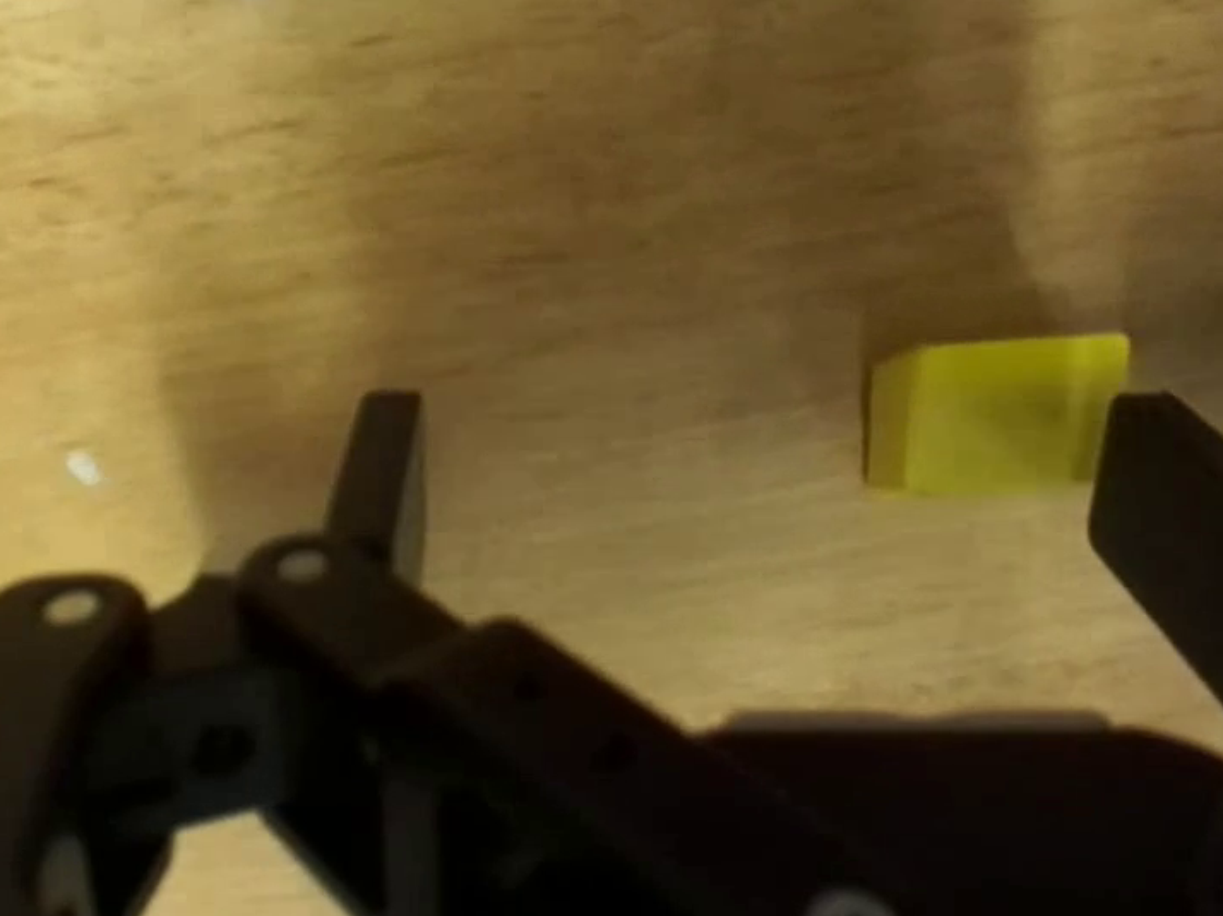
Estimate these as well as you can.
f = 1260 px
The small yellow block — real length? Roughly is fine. 29 mm
